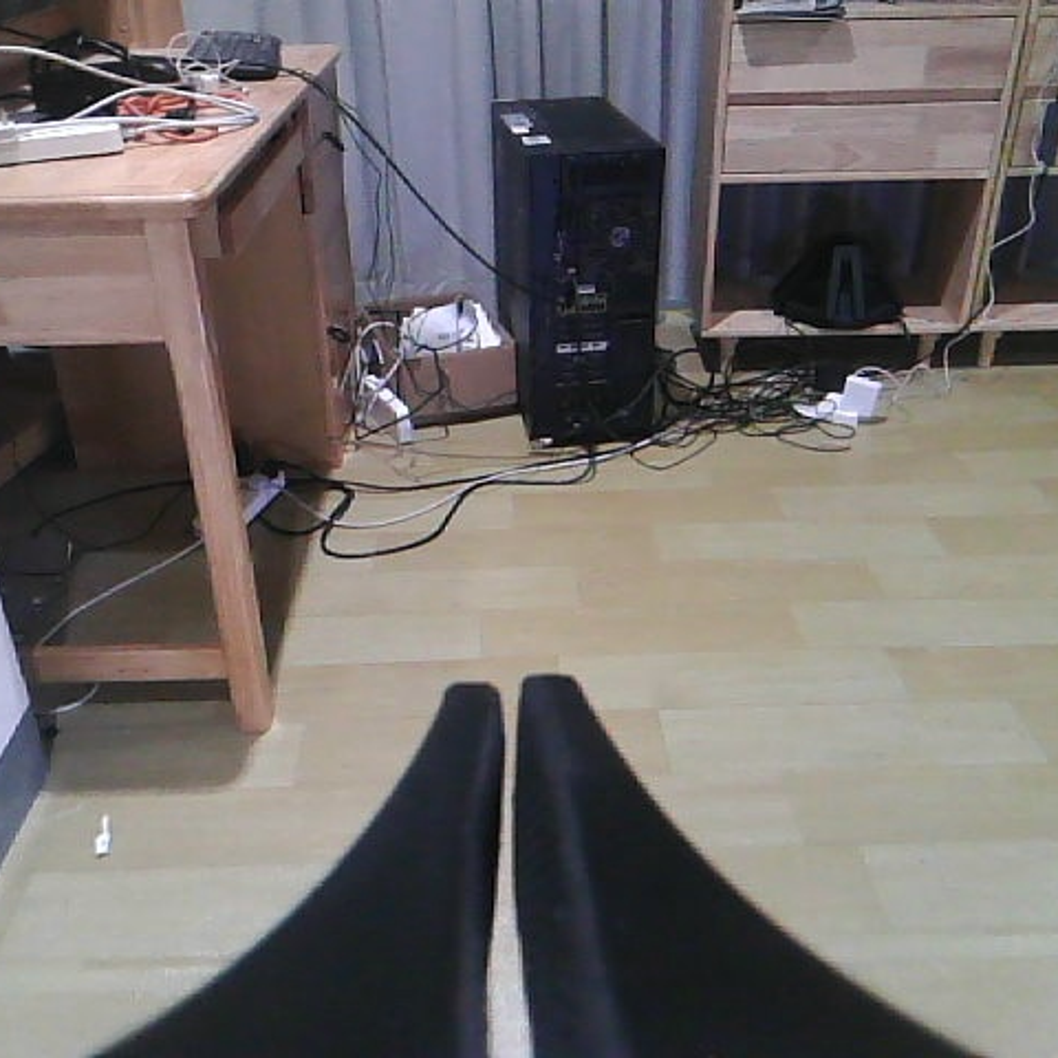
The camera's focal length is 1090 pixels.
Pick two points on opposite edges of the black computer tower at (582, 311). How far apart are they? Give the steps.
Physical size ≈ 72.4 cm
Opposite edges: (576, 100), (587, 444)
Size in pixels = sqrt((587 - 576)^2 + (444 - 100)^2) = 344 px
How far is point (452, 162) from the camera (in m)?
2.602
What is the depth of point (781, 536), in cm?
188.2
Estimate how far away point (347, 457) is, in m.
2.181
